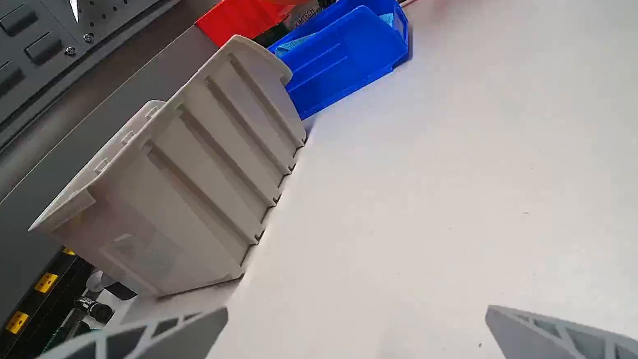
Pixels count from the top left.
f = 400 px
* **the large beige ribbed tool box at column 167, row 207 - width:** 23.5cm
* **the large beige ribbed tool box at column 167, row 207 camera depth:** 26.2cm
